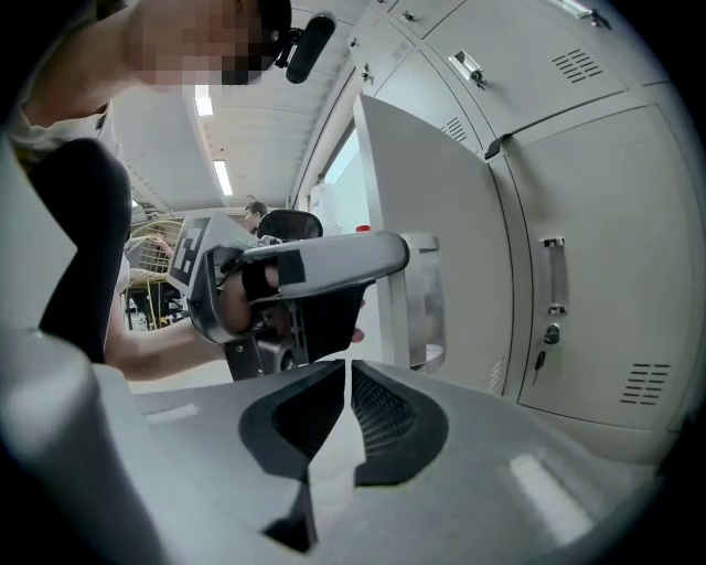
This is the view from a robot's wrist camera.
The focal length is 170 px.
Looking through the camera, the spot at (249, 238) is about 13.1 centimeters away.
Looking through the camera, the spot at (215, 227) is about 9.5 centimeters away.
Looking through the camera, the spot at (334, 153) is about 246.9 centimeters away.
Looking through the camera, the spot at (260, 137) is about 210.2 centimeters away.
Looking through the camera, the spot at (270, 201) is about 396.9 centimeters away.
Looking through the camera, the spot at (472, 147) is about 21.4 centimeters away.
